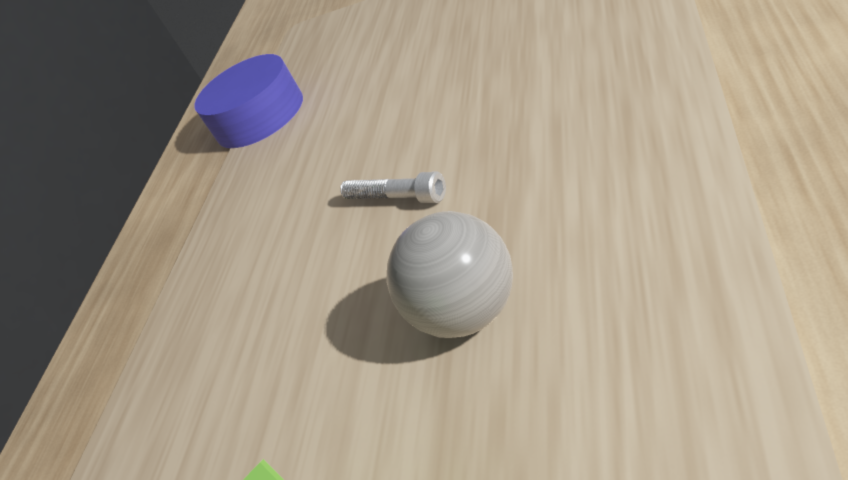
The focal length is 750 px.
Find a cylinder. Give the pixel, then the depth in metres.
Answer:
[249, 101], 0.383 metres

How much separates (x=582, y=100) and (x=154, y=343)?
20.2 centimetres

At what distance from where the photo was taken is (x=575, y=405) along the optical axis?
20.9cm

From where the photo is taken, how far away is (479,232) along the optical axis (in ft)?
0.737

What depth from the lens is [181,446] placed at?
257 mm

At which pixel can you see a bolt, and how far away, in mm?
(409, 188), 298 mm

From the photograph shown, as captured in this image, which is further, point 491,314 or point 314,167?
point 314,167

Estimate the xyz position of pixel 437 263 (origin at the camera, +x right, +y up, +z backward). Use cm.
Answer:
(0.4, -0.7, -21.8)

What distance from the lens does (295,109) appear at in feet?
1.322

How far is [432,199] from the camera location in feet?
0.961

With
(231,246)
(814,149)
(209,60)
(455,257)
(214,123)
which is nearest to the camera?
(455,257)

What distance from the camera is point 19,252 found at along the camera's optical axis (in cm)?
73.1

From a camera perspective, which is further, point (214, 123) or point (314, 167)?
point (214, 123)

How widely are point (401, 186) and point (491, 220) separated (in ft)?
0.140

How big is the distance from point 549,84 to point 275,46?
22.8 centimetres

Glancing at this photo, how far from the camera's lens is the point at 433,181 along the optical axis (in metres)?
0.292

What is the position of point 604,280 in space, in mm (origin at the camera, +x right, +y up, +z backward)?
(57, -13, -237)

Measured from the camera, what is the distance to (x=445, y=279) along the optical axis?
8.55 inches

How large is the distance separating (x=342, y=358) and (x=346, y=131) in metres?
0.146
